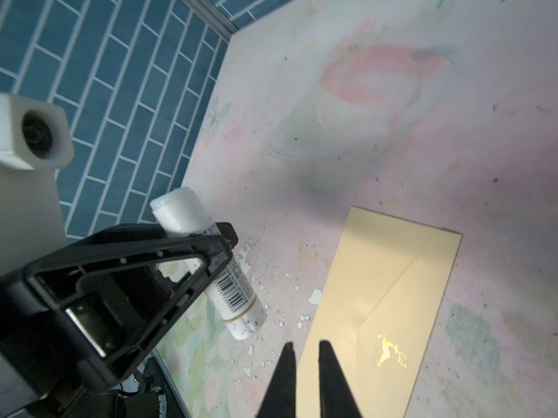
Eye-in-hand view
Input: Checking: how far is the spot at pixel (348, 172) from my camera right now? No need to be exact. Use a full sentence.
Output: The picture puts the spot at pixel (348, 172) at a depth of 28 centimetres.
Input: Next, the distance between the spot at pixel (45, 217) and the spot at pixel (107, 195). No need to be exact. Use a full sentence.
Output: The actual distance between the spot at pixel (45, 217) and the spot at pixel (107, 195) is close to 53 centimetres.
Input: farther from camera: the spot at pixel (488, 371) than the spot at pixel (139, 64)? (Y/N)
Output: N
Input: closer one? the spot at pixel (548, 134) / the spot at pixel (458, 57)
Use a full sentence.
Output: Of the spot at pixel (548, 134) and the spot at pixel (458, 57), the shallower in depth is the spot at pixel (548, 134).
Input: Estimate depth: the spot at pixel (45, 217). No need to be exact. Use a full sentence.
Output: The estimated depth of the spot at pixel (45, 217) from the camera is 14 centimetres.
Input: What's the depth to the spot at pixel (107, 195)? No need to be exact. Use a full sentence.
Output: Along the camera's viewing axis, the spot at pixel (107, 195) is 59 centimetres out.
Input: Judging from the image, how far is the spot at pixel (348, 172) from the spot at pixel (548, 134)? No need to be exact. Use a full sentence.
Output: The distance from the spot at pixel (348, 172) to the spot at pixel (548, 134) is 17 centimetres.
